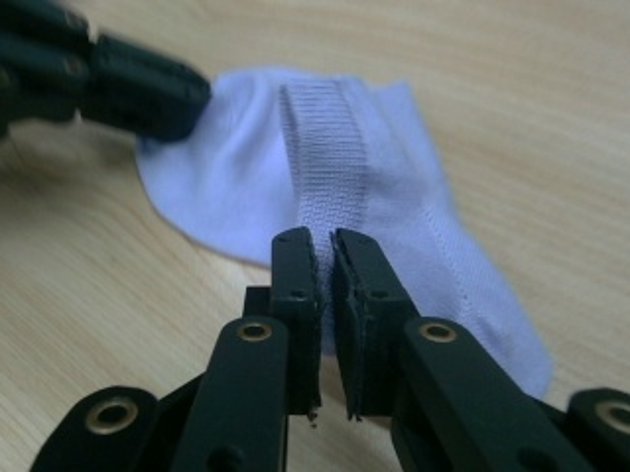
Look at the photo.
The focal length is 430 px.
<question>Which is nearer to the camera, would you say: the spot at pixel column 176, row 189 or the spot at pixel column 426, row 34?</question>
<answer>The spot at pixel column 176, row 189, by the look of it.</answer>
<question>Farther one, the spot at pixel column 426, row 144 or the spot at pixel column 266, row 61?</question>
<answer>The farther one is the spot at pixel column 266, row 61.</answer>
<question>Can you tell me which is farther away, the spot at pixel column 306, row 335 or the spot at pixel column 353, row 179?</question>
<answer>The farther one is the spot at pixel column 353, row 179.</answer>
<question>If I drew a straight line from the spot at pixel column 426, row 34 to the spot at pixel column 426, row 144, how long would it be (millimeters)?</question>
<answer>It comes to 67 mm.</answer>
